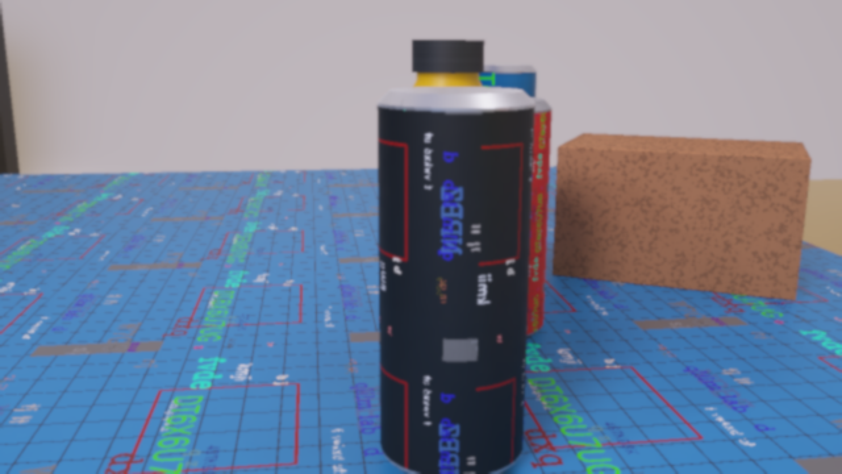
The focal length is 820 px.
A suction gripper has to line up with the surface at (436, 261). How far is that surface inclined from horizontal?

90 degrees

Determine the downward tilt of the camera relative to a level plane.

13 degrees

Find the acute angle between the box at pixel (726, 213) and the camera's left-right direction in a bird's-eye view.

21 degrees

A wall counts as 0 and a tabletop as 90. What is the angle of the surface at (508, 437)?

0 degrees

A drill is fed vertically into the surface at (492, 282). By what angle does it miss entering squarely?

90 degrees

